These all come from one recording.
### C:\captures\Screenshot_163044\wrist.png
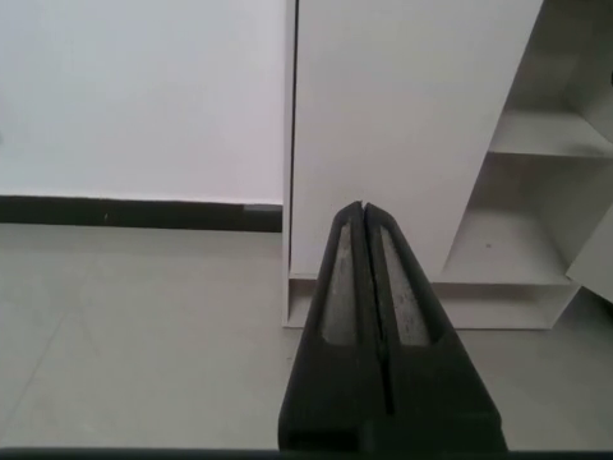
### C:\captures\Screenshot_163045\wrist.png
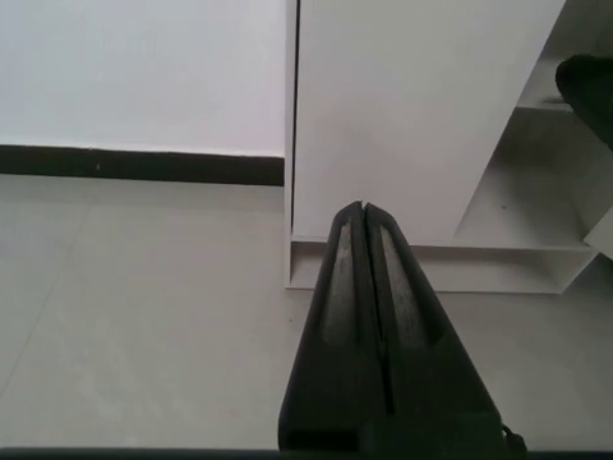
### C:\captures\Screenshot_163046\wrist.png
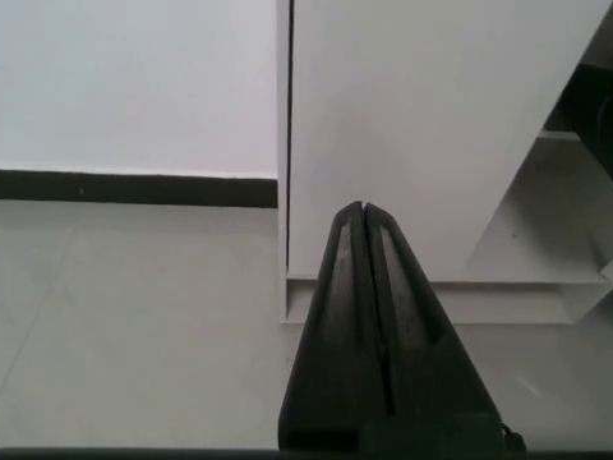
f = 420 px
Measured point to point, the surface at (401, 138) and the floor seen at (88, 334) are 55.5 centimetres apart.
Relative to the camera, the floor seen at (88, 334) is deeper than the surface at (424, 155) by 23.5 centimetres.
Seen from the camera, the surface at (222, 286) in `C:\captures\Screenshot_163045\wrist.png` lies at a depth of 72.5 centimetres.
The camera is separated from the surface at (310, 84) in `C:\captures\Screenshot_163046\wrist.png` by 36.3 centimetres.
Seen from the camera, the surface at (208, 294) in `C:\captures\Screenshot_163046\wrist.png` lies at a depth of 70.6 centimetres.
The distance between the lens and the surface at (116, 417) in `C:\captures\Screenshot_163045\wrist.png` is 58.7 centimetres.
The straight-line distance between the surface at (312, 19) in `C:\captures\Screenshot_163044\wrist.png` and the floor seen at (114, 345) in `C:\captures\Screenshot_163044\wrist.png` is 59.7 centimetres.
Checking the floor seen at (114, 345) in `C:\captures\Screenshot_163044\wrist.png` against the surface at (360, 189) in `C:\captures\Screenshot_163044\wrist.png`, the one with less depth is the surface at (360, 189) in `C:\captures\Screenshot_163044\wrist.png`.
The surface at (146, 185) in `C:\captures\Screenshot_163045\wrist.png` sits 84.9 centimetres from the camera.
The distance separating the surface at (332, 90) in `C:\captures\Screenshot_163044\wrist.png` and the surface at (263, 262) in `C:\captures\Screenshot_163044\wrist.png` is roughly 45.9 centimetres.
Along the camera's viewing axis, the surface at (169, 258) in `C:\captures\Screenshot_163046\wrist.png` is 74.4 centimetres out.
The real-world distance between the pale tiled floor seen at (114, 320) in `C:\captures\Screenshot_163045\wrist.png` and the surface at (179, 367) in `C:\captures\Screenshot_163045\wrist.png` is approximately 13.8 centimetres.
